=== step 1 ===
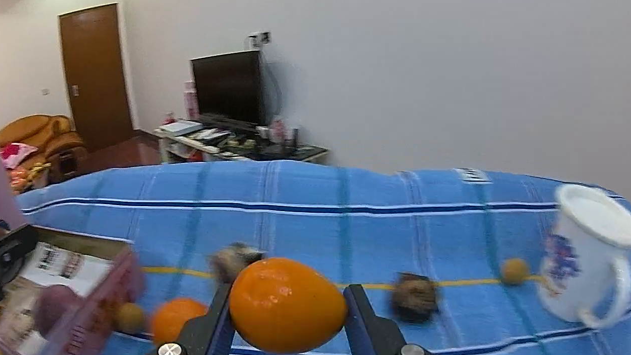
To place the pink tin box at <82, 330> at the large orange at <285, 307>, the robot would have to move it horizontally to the right in the image.
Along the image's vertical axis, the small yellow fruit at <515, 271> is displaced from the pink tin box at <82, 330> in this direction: up.
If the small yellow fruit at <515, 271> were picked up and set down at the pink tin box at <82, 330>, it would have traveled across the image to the left.
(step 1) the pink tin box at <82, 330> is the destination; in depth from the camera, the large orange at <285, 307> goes farther
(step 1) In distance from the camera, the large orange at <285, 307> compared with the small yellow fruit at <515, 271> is closer.
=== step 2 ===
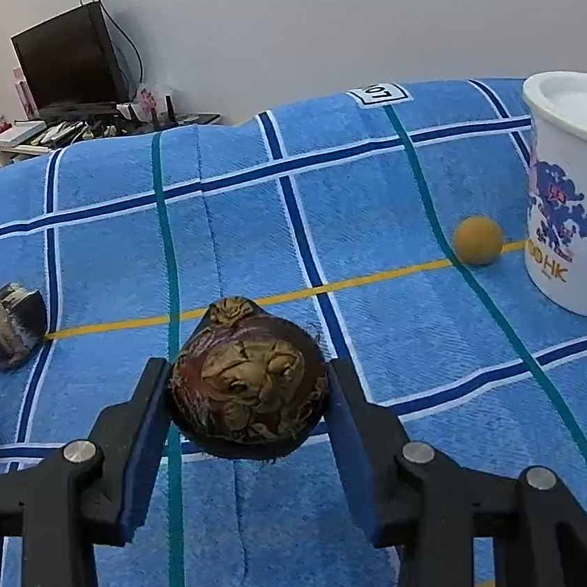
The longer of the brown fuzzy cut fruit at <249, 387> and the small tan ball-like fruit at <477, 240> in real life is the brown fuzzy cut fruit.
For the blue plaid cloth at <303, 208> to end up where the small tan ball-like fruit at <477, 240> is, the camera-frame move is 3.5 inches to the right, 0.7 inches down and 1.6 inches back.
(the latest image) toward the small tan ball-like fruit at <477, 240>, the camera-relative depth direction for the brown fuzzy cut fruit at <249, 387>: farther
